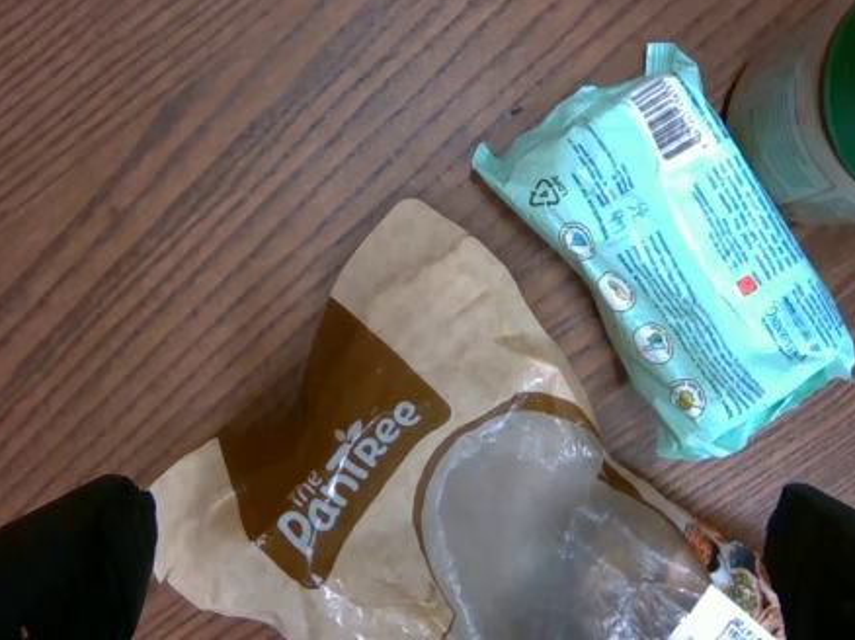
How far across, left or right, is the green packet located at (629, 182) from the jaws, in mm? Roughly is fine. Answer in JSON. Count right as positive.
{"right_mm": 56}

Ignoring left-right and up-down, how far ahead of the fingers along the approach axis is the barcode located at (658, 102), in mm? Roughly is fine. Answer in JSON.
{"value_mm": 136}

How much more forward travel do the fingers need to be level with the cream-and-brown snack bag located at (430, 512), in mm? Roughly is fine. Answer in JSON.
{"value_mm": 85}

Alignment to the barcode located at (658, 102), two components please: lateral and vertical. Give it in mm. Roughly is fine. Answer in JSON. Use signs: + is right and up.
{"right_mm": 66, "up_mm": 37}

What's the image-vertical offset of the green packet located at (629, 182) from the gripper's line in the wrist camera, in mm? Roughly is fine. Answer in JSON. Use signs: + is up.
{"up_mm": 15}

